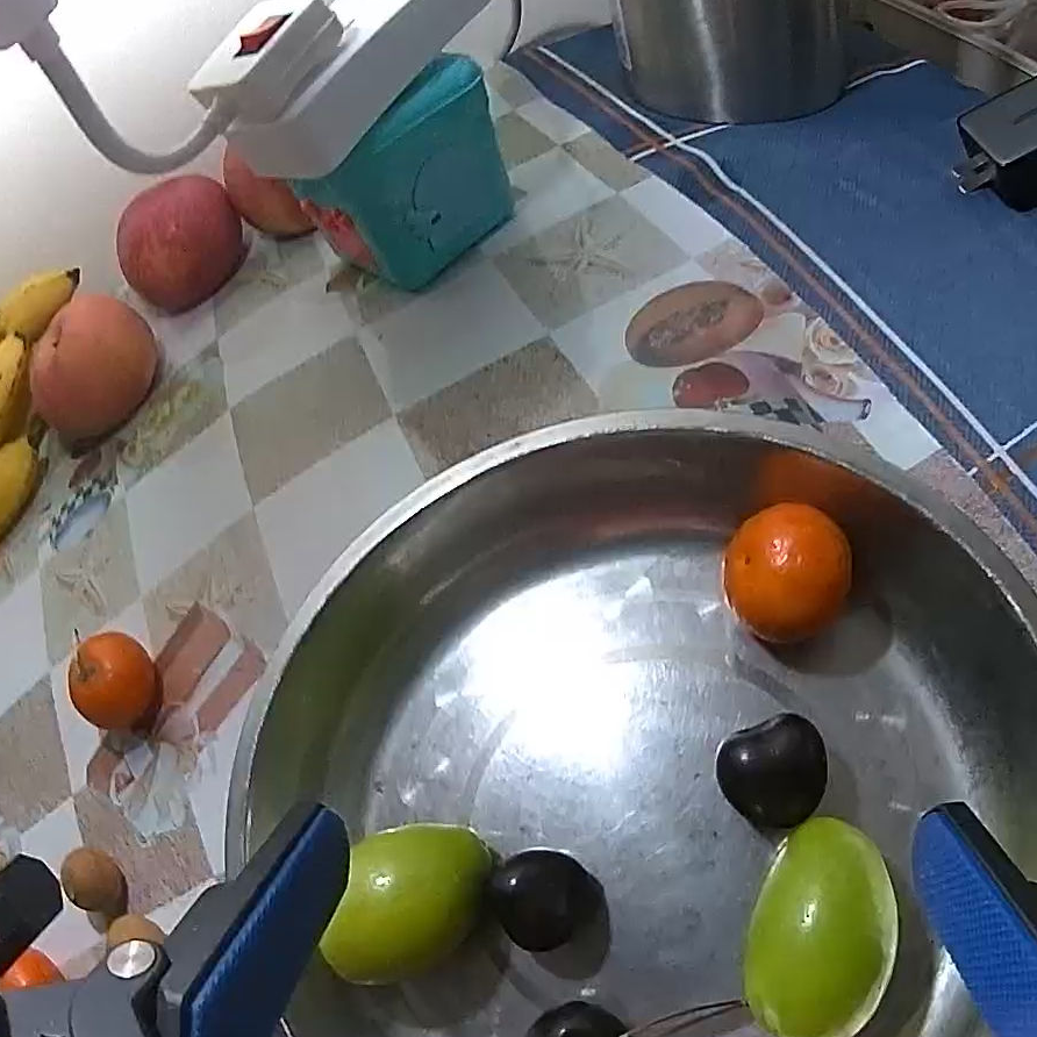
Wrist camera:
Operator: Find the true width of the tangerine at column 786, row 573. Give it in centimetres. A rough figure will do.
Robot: The tangerine at column 786, row 573: about 3 centimetres.
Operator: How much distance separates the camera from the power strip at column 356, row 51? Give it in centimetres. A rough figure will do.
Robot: I'd estimate 17 centimetres.
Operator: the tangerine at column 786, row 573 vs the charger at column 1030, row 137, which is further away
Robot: The charger.
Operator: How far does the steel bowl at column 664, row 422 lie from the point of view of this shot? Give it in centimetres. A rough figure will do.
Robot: 19 centimetres.
